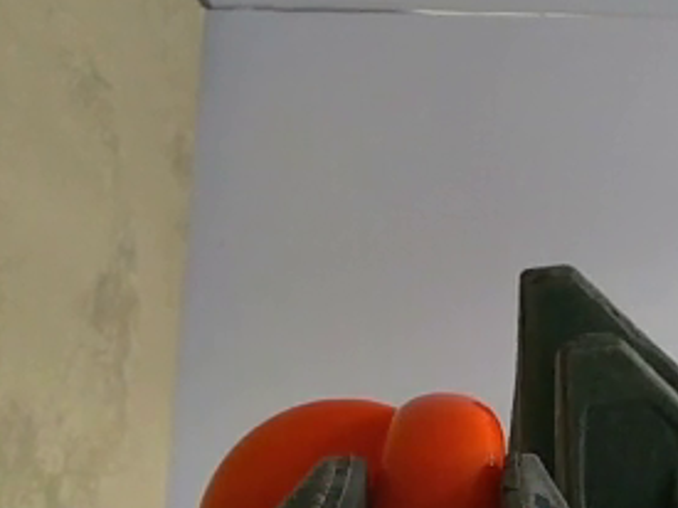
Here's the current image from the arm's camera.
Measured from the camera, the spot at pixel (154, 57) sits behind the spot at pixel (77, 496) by 5.8in.
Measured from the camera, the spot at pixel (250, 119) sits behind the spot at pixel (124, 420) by 8.0in.
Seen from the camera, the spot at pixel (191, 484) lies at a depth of 31.9in.
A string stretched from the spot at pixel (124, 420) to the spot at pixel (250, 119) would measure 12.6in.
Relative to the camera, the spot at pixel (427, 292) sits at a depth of 32.9in.
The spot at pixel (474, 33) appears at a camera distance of 35.6in.
